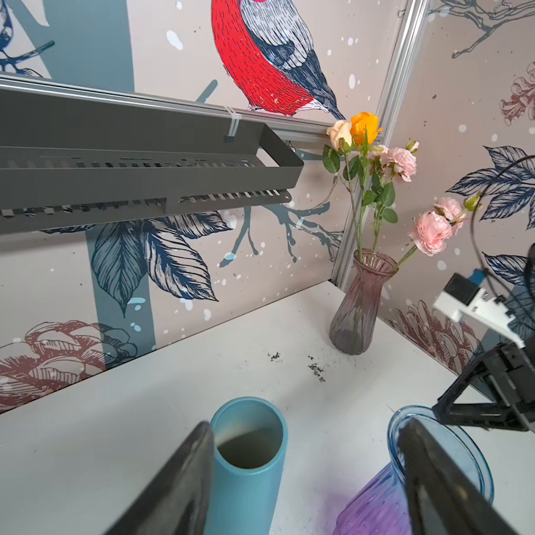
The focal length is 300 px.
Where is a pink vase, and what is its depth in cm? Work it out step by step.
Location: (351, 327)
Opposite edges: (345, 352), (378, 252)
Span in the image = √((378 − 345)² + (352 − 252)²) = 105 px
Actual span ≈ 22.7 cm
Distance = focal length × actual span / span in the image = 300 × 22.7 / 105 = 64.9 cm
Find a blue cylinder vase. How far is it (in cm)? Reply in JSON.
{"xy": [247, 424], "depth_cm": 30.3}
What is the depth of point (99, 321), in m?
0.508
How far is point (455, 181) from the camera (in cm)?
68.7
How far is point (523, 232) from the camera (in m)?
0.614
